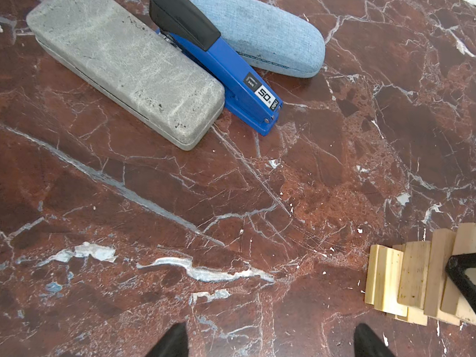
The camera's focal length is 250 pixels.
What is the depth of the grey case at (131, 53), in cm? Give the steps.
True size ≈ 7.1 cm
Opposite edges: (102, 92), (150, 29)
Apparent size = √((150 − 102)² + (92 − 29)²) = 79 px
Depth = focal length × true size / apparent size = 250 × 7.1 / 79 = 22.5 cm
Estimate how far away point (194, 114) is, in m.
0.22
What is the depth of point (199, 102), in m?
0.23
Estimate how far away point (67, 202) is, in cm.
21.4
